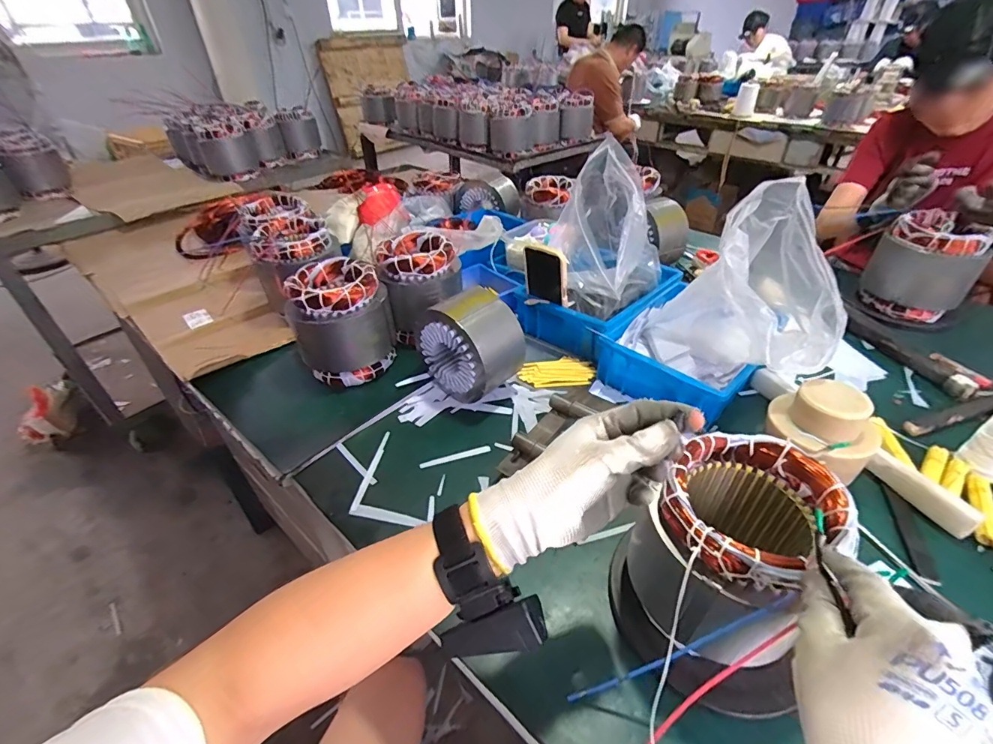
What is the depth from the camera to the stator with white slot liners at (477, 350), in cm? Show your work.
Edge pixels: (444, 300), (490, 391)
Actual span parallel to the image plane: about 15.4 cm
Span in pixels = sqrt((490 - 444)^2 + (391 - 300)^2) = 102 px
Focal length: about 450 px
Depth = focal length * actual span / span in pixels = 450 * 15.4 / 102 = 67.9 cm
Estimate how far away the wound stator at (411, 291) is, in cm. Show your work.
Edge pixels: (383, 242), (414, 345)
Actual span parallel to the image plane: about 19.0 cm
Span in pixels = sqrt((414 - 383)^2 + (345 - 242)^2) = 108 px
Depth = focal length * actual span / span in pixels = 450 * 19.0 / 108 = 79.2 cm
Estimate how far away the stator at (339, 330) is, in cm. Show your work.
Edge pixels: (339, 256), (339, 387)
Actual span parallel to the image plane: about 20.7 cm
Span in pixels = 387 - 256 = 131 px
Depth = focal length * actual span / span in pixels = 450 * 20.7 / 131 = 71.1 cm
